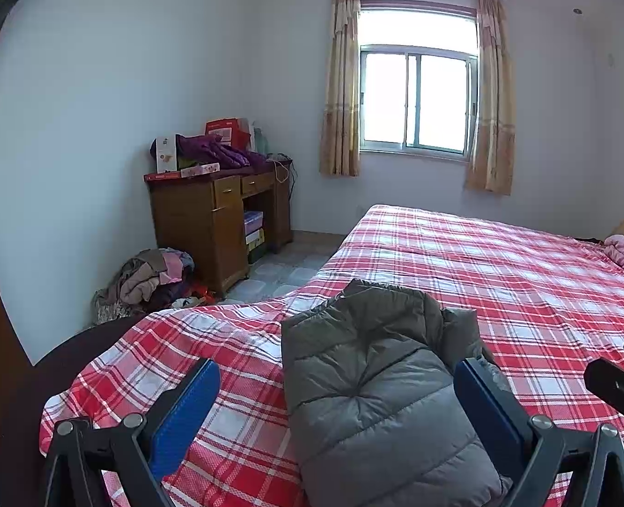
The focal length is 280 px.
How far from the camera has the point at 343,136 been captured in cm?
216.6

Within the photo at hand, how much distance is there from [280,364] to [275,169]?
1.97m

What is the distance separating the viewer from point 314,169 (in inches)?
94.66

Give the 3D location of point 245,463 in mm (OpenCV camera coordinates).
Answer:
(-78, 223, 239)

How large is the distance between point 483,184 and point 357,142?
1073 millimetres

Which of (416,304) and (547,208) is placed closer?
(416,304)

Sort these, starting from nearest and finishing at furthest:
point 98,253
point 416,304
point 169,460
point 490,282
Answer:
point 169,460 < point 416,304 < point 490,282 < point 98,253

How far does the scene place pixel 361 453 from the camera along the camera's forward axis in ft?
0.64

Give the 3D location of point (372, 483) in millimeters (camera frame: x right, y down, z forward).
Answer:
(45, 185, 170)

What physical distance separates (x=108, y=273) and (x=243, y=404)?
1.50 m

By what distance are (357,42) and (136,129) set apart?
179.6 centimetres

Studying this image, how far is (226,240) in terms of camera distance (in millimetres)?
1666

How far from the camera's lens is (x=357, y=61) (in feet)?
6.33

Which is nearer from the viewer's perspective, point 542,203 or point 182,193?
point 182,193

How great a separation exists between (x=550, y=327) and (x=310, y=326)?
1.752 feet

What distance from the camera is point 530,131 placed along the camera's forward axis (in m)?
1.65

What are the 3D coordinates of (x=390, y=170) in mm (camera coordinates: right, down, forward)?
(637, -696, 2216)

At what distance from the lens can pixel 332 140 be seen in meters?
2.19

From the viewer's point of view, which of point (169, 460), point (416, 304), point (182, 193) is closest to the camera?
point (169, 460)

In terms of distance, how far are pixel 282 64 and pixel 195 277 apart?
1.96 m

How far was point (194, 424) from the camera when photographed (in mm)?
82

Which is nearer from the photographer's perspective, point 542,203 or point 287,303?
point 287,303

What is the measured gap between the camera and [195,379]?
9.1 cm
